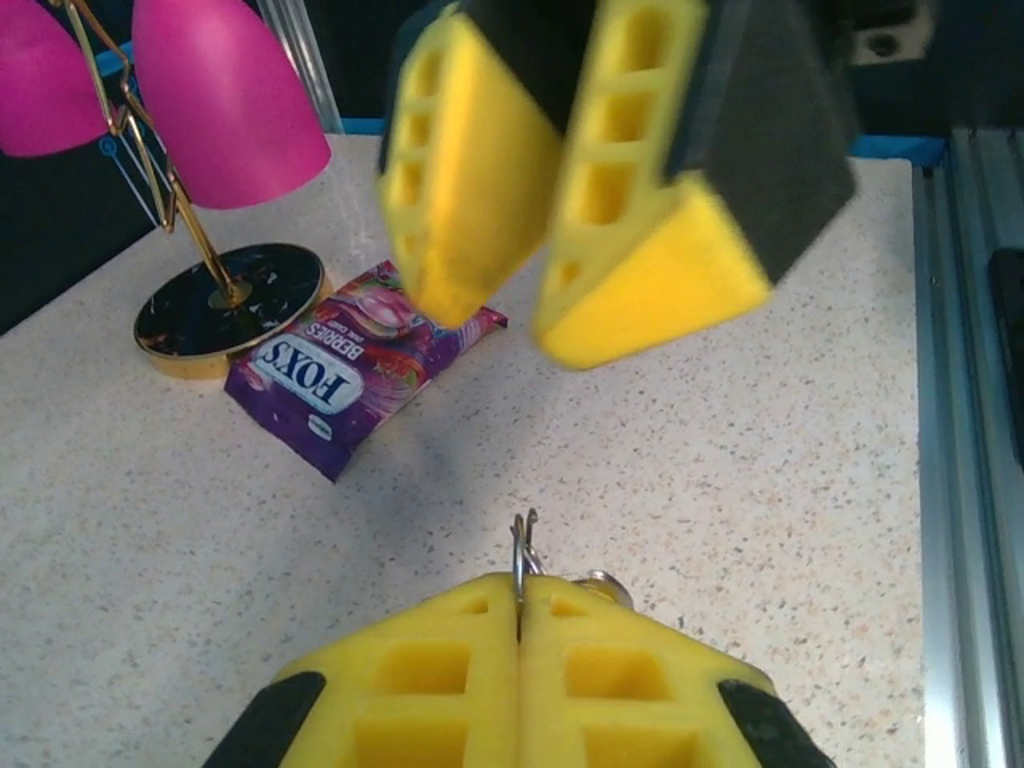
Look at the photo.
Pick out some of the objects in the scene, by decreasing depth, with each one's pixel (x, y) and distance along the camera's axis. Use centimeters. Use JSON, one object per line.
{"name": "purple candy bag", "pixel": [322, 384], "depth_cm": 39.6}
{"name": "pink lamp", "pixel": [226, 117], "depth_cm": 30.4}

